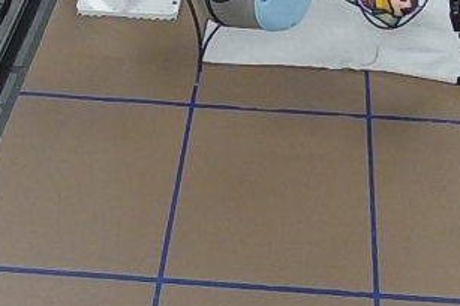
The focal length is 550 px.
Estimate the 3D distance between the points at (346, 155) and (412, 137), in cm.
15.5
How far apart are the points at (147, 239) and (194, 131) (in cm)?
26.4
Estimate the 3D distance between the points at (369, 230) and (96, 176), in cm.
56.7
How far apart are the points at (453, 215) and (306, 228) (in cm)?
29.5
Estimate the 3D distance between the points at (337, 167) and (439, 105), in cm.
29.5
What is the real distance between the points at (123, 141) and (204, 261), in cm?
32.9
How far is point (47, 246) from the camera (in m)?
1.060
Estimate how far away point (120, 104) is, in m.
1.258
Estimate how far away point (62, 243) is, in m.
1.063
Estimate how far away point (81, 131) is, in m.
1.216
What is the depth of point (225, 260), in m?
1.046
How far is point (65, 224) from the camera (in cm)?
108.7
